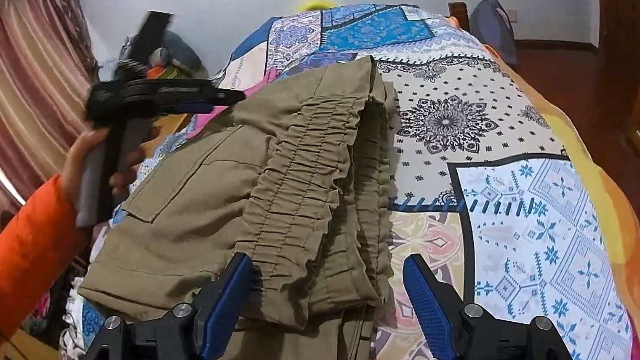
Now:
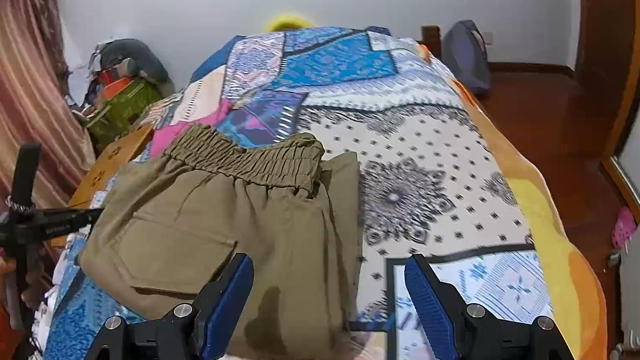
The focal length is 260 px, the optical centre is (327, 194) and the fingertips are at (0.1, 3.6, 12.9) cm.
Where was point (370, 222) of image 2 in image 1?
[429, 139]
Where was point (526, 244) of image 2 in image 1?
[562, 155]
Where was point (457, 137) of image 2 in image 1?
[492, 80]
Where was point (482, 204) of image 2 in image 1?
[521, 125]
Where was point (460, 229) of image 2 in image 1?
[506, 141]
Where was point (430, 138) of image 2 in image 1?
[469, 81]
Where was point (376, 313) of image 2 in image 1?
[447, 199]
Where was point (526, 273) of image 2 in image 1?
[566, 175]
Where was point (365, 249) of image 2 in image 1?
[429, 156]
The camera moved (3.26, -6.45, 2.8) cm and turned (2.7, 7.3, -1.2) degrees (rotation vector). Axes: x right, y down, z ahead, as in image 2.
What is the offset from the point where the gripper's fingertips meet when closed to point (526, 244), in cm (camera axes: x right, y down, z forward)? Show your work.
Match in image 1: (562, 155)
Lens distortion: too large to triangulate
Depth ≈ 16.4 cm
Right of the camera ≈ 16.3 cm
Down from the camera ≈ 4.0 cm
From the fingertips = (right, down, depth) - fingertips = (16.3, 4.0, 16.4) - (0.1, 3.6, 12.9) = (16.2, 0.4, 3.5) cm
Is that point where the fingertips would close? no
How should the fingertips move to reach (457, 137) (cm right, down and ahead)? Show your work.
Match in image 1: (492, 80)
Lens distortion: too large to triangulate
Depth ≈ 26.8 cm
Right of the camera ≈ 15.0 cm
Down from the camera ≈ -6.6 cm
From the fingertips = (right, down, depth) - fingertips = (15.0, -6.6, 26.8) - (0.1, 3.6, 12.9) = (14.9, -10.2, 13.9) cm
Is that point where the fingertips would close? no
